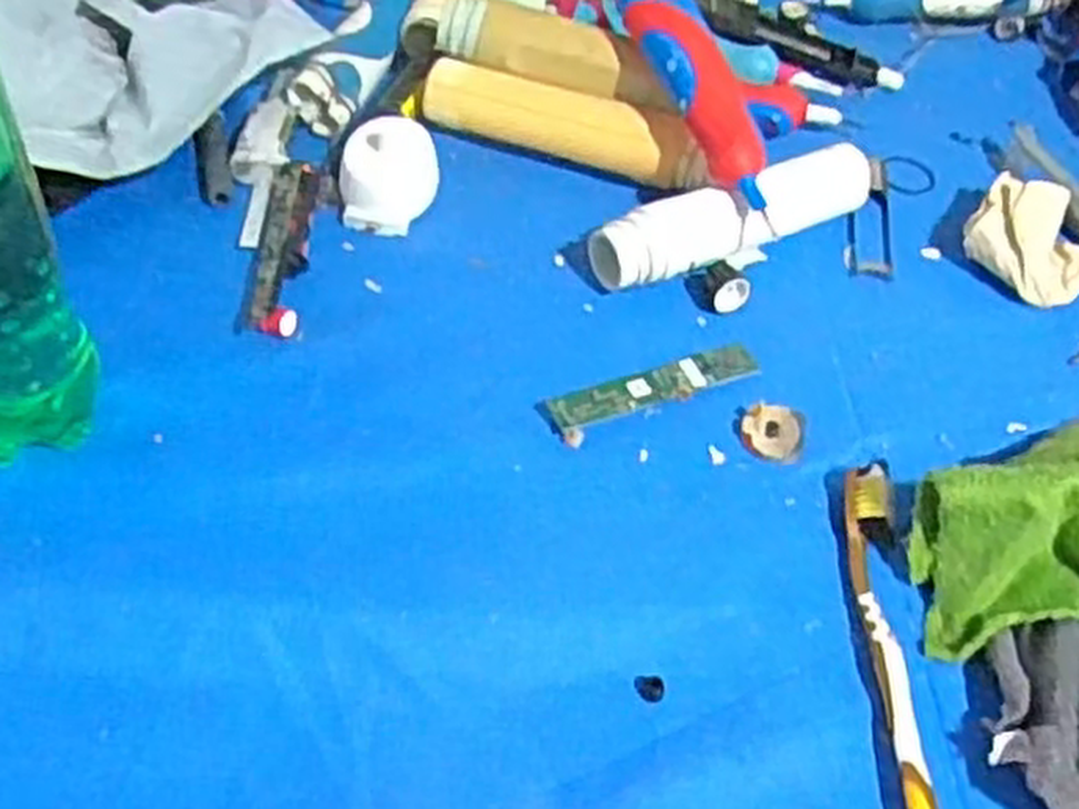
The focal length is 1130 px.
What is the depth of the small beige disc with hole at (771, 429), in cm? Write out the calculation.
Edge pixels: (738, 433), (804, 433)
Physical span ~ 2.7 cm
Span in the image = 804 - 738 = 66 px
Depth = focal length * physical span / span in the image = 1130 * 2.7 / 66 = 46.2 cm
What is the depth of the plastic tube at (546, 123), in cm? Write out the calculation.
Edge pixels: (422, 89), (704, 161)
Physical span ~ 14.5 cm
Span in the image = sqrt((704 - 422)**2 + (161 - 89)**2) = 291 px
Depth = focal length * physical span / span in the image = 1130 * 14.5 / 291 = 56.3 cm
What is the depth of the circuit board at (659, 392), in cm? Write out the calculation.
Edge pixels: (552, 428), (745, 348)
Physical span ~ 8.8 cm
Span in the image = sqrt((745 - 552)**2 + (428 - 348)**2) = 209 px
Depth = focal length * physical span / span in the image = 1130 * 8.8 / 209 = 47.6 cm
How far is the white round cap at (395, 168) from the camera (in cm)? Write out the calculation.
Edge pixels: (388, 115), (388, 236)
Physical span ~ 5.8 cm
Span in the image = 236 - 115 = 121 px
Depth = focal length * physical span / span in the image = 1130 * 5.8 / 121 = 54.2 cm
